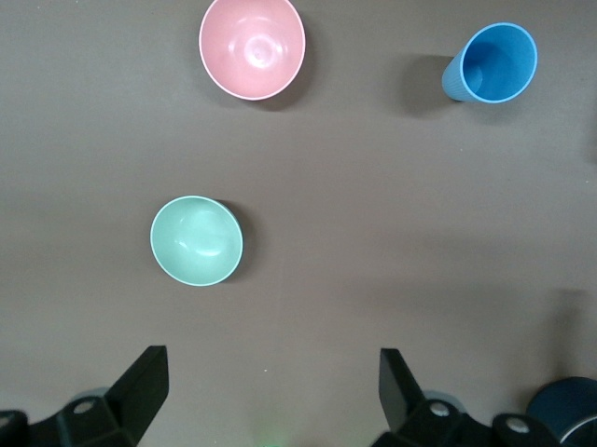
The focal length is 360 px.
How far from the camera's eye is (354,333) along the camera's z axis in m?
0.595

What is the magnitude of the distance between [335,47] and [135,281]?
48.1 cm

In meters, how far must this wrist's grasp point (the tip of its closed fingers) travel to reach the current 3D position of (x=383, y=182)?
0.417

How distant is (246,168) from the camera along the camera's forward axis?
54.7cm

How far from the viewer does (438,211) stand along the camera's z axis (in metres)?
0.544

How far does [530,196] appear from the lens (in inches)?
20.90

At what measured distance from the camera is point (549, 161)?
51.8cm

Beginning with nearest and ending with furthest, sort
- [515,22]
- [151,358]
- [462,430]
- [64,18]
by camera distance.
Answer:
[462,430], [151,358], [515,22], [64,18]

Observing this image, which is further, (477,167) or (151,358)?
(477,167)

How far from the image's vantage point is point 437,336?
58.8 centimetres

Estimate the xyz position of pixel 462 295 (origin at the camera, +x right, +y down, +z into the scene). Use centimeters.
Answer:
(25.6, 11.2, 57.0)

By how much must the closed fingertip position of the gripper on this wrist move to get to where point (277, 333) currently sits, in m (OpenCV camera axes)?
(-0.028, 0.123, 0.440)

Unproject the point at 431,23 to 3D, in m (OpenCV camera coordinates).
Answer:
(0.178, -0.275, 0.488)

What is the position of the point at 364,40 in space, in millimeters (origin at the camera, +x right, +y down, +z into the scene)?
(88, -256, 498)

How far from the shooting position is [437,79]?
1.651 feet

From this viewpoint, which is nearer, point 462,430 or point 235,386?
point 462,430

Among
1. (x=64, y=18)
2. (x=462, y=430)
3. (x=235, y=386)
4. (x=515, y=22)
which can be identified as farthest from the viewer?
(x=235, y=386)

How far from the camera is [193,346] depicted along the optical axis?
619mm

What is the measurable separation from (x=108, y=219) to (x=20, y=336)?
0.284 metres

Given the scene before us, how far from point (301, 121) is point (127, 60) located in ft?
0.885

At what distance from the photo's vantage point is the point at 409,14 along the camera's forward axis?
19.18 inches

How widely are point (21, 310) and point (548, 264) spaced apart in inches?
34.46

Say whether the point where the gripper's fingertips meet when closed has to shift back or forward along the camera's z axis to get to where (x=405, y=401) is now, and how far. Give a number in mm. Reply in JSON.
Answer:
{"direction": "back", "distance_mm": 51}

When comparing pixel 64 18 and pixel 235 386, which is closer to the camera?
pixel 64 18

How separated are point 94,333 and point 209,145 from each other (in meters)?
0.390

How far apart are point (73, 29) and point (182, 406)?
636 millimetres

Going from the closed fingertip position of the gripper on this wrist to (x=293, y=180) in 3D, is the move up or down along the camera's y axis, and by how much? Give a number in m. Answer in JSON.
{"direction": "up", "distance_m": 0.127}
